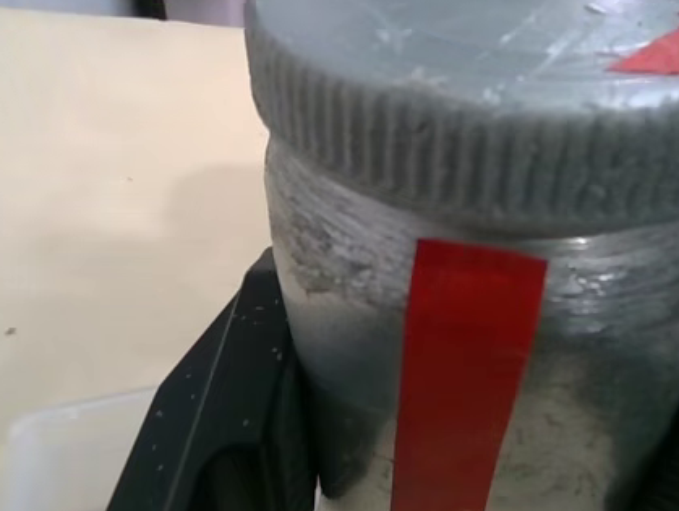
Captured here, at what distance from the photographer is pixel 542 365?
0.05 m

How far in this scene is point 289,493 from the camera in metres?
0.07

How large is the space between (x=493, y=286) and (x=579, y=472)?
0.02 m

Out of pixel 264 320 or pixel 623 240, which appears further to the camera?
pixel 264 320

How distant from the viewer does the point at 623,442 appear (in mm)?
61

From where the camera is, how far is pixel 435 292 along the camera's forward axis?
2.09 inches

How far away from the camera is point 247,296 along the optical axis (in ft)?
0.25

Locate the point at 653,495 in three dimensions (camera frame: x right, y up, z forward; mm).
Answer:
(34, -26, 68)

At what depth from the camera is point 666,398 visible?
60 mm

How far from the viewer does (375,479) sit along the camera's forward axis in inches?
2.65

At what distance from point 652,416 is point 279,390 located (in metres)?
0.04

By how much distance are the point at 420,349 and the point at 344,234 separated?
0.039ft

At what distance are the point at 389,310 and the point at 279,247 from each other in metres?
0.01

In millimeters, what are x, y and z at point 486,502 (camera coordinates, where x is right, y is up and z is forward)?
(15, -24, 63)

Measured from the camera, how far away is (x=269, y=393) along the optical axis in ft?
0.21

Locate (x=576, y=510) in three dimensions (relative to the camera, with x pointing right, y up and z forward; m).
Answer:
(0.025, -0.027, 0.066)

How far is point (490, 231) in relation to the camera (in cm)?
5.0
